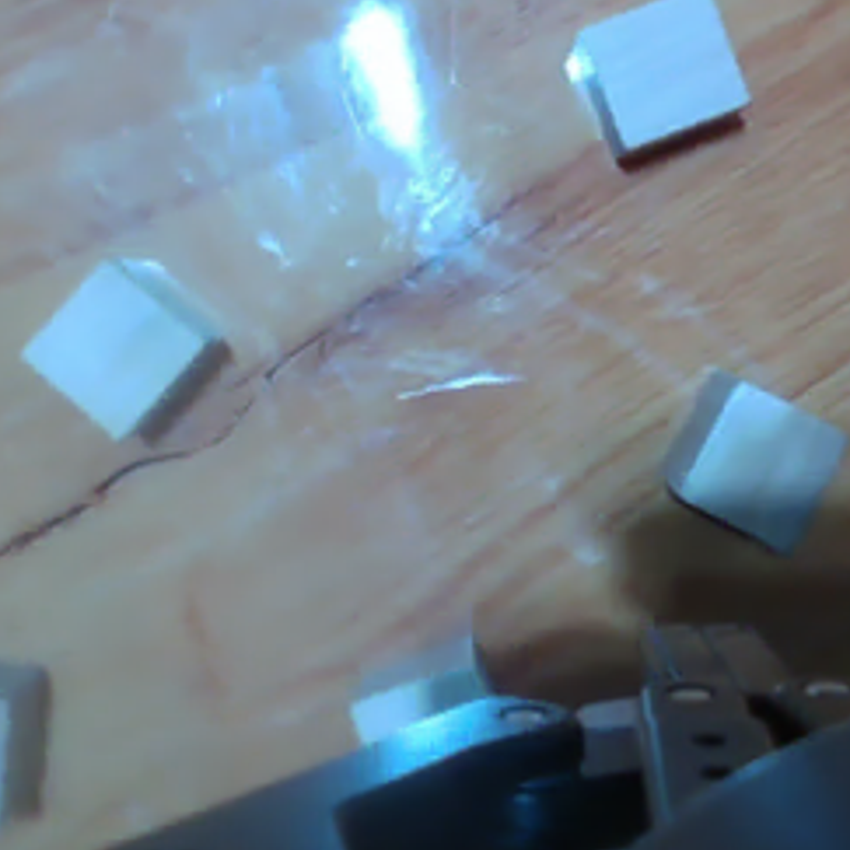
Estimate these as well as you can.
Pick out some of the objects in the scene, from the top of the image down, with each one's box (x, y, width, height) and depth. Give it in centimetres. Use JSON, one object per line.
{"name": "white wooden cube", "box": [24, 259, 203, 182], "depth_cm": 35.4}
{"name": "white wooden cube", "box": [665, 371, 182, 182], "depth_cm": 35.4}
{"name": "white wooden cube", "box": [350, 637, 143, 108], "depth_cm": 36.1}

